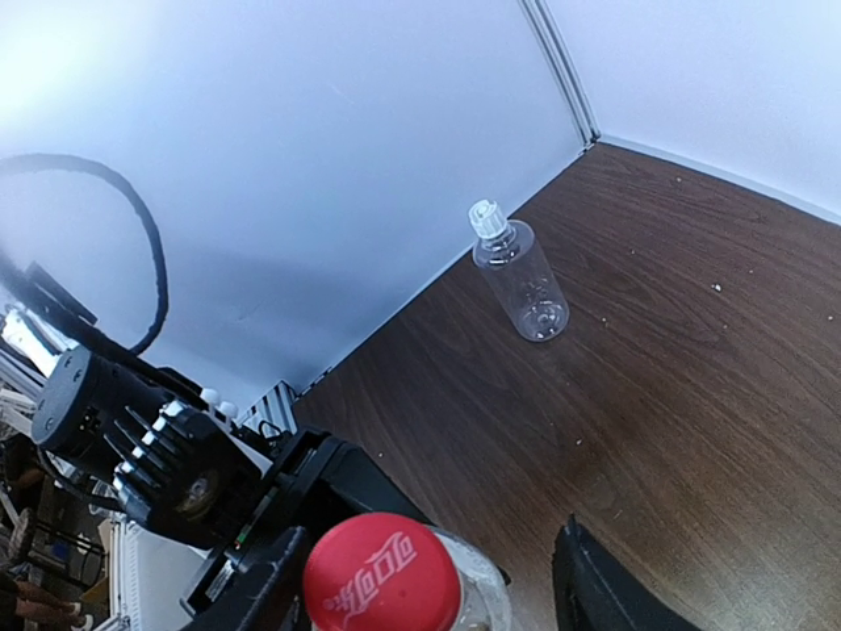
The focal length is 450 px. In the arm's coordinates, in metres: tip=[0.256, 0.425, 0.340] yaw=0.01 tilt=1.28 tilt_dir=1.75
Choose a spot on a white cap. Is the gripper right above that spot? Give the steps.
White cap: at (486, 216)
Going straight down, the gripper lands at: (434, 551)
Gap right in the picture ≈ -0.007 m, ignoring height (the point only appears right of the landing spot because of the viewpoint)
Gap up in the picture ≈ 0.335 m
Picture right, in the arm's axes = (cos(yaw), sin(yaw)) = (cos(0.01), sin(0.01)) = (1.000, 0.010)
Picture up, in the arm's axes = (-sin(yaw), cos(yaw)) = (-0.010, 1.000)
Move = gap right · picture right + gap up · picture up = -0.007 · (1.000, 0.010) + 0.335 · (-0.010, 1.000) = (-0.010, 0.335) m
Target = tip + move = (0.256, 0.425) + (-0.010, 0.335) = (0.246, 0.760) m
Length of the move = √((-0.010)² + 0.335²) = 0.335 m
Lined up (within 0.02 m)? 0.335 ≥ 0.02, so no
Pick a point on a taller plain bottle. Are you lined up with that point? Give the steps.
Taller plain bottle: at (509, 257)
Going straight down, the gripper lands at: (434, 551)
Gap right in the picture ≈ -0.006 m, ignoring height (the point only appears right of the landing spot because of the viewpoint)
Gap up in the picture ≈ 0.325 m
Picture right, in the arm's axes = (cos(yaw), sin(yaw)) = (cos(0.01), sin(0.01)) = (1.000, 0.010)
Picture up, in the arm's axes = (-sin(yaw), cos(yaw)) = (-0.010, 1.000)
Move = gap right · picture right + gap up · picture up = -0.006 · (1.000, 0.010) + 0.325 · (-0.010, 1.000) = (-0.009, 0.325) m
Target = tip + move = (0.256, 0.425) + (-0.009, 0.325) = (0.247, 0.750) m
Length of the move = √((-0.009)² + 0.325²) = 0.325 m
Lined up (within 0.02 m)? 0.325 ≥ 0.02, so no
